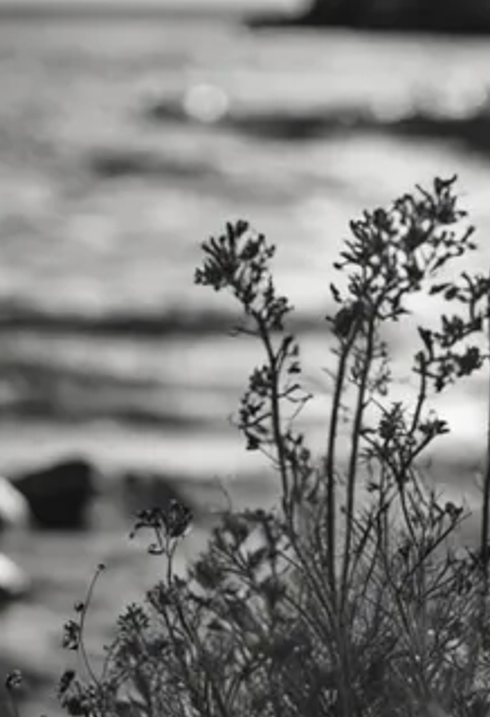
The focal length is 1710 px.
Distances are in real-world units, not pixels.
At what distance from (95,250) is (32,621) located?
54.9 ft

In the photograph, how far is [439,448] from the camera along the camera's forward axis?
12.9 metres

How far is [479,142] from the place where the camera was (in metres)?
52.3

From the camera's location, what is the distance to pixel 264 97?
2934 inches

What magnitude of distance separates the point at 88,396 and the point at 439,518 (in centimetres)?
1250

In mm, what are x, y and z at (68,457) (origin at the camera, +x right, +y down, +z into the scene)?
(-1227, 689, 11961)

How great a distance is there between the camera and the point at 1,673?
8.06 meters

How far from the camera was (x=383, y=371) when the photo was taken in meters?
3.07

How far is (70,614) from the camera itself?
906 cm

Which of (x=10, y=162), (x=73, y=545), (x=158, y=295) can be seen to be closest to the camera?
(x=73, y=545)

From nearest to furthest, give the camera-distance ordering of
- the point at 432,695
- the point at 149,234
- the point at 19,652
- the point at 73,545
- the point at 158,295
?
1. the point at 432,695
2. the point at 19,652
3. the point at 73,545
4. the point at 158,295
5. the point at 149,234

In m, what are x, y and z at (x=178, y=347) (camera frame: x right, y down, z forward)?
(-0.69, -0.12, 17.74)

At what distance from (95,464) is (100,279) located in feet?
32.5

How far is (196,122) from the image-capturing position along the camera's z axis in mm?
57382

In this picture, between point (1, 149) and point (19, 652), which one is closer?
point (19, 652)

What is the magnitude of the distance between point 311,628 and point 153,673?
305 millimetres

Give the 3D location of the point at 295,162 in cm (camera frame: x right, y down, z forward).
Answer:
(132, -509, 4438)

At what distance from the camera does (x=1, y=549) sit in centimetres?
1032

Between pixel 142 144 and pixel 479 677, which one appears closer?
pixel 479 677

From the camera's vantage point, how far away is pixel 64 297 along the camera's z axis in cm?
2051

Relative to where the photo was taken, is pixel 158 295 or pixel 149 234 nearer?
pixel 158 295

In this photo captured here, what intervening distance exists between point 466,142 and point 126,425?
39.9 meters

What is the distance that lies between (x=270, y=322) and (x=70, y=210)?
28361mm
